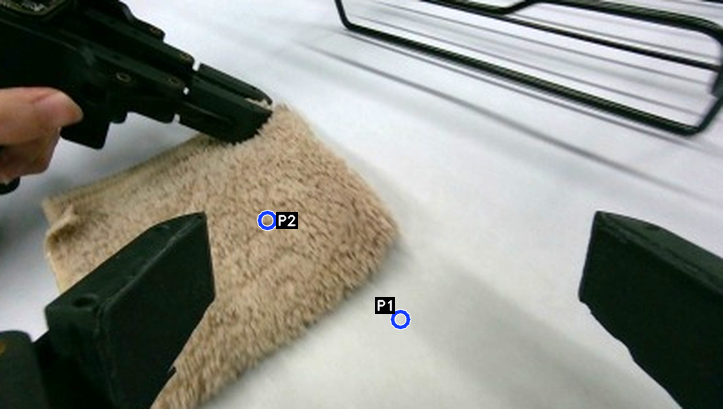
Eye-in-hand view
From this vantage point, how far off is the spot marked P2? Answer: 6.5 inches.
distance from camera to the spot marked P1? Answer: 5.7 inches.
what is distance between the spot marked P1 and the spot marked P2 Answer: 2.6 inches.
